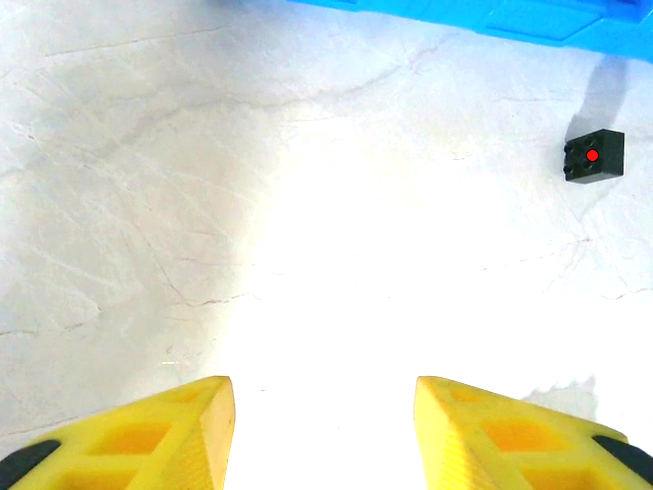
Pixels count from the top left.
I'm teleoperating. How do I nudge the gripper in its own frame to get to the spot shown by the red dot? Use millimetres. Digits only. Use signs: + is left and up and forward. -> [-194, 6, 215]
